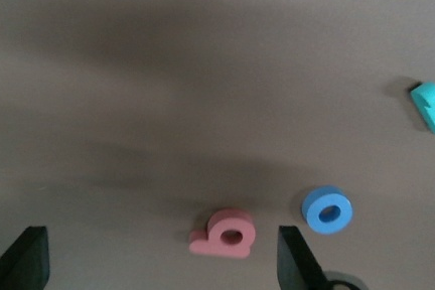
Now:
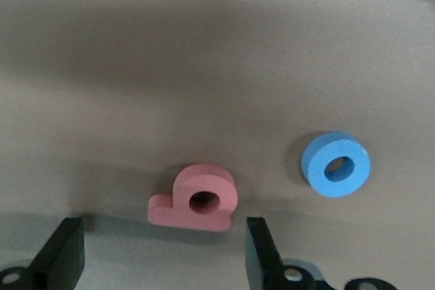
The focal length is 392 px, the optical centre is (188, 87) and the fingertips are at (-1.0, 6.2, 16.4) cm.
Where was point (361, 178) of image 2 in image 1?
[345, 221]
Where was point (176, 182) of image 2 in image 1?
[210, 222]
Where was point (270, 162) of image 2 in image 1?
[279, 207]
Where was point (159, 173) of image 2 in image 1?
[197, 215]
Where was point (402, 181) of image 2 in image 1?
[376, 223]
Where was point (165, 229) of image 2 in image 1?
[202, 258]
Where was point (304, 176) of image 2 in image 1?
[304, 218]
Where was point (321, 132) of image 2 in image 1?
[318, 186]
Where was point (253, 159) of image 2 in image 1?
[266, 205]
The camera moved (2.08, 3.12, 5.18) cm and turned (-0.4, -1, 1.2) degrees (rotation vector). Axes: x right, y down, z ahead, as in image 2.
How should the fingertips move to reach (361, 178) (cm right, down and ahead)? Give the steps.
Match in image 1: (345, 221)
Lens distortion: small
Corrected for the turn = (345, 221) rotated by (0.4, 1, -1.2) degrees = (355, 216)
Shift in y = 216 - 178 = 38 px
Pixels from centre = 216 - 87 = 129 px
Depth = (focal length * move down - pixels from centre * move ahead) / shift = (392 * 3.12 - 129 * 5.18) / 38 = (1223.04 - 668.22) / 38 = 554.82 / 38 = 14.6 cm
Right of the camera = (x - centre x) * depth / focal length = (361 - 188) * 14.6 / 392 = 6.4 cm
Down from the camera = (y - centre y) * depth / focal length = (178 - 87) * 14.6 / 392 = 3.4 cm
Offset = (right, down, depth) - fingertips = (6.4, 3.4, 14.6) - (-1.0, 6.2, 16.4) = (7.4, -2.8, -1.8) cm
Is that point where the fingertips would close? no
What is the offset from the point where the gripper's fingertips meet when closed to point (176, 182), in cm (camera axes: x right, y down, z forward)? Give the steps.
Match in image 1: (210, 222)
Lens distortion: small
Corrected for the turn = (210, 222) rotated by (0.4, 1, -1.2) degrees = (220, 219)
Shift in x = 220 - 176 = 44 px
Pixels from centre = 220 - 188 = 32 px
Depth = (focal length * move right - pixels from centre * move ahead) / shift = (392 * 2.08 - 32 * 5.18) / 44 = (815.36 - 165.76) / 44 = 649.6 / 44 = 14.8 cm
Right of the camera = (x - centre x) * depth / focal length = (176 - 188) * 14.8 / 392 = -0.5 cm
Down from the camera = (y - centre y) * depth / focal length = (182 - 87) * 14.8 / 392 = 3.6 cm
Offset = (right, down, depth) - fingertips = (-0.5, 3.6, 14.8) - (-1.0, 6.2, 16.4) = (0.5, -2.6, -1.6) cm
Is that point where the fingertips would close? no
